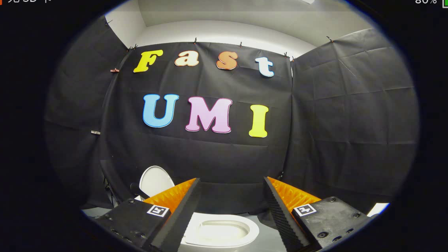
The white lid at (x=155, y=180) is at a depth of 471 millimeters.
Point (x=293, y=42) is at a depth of 1417 millimeters.
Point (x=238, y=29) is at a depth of 1329 millimeters.
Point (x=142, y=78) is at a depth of 970 millimeters.
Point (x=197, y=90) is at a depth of 1049 millimeters.
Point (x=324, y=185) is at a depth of 638 millimeters.
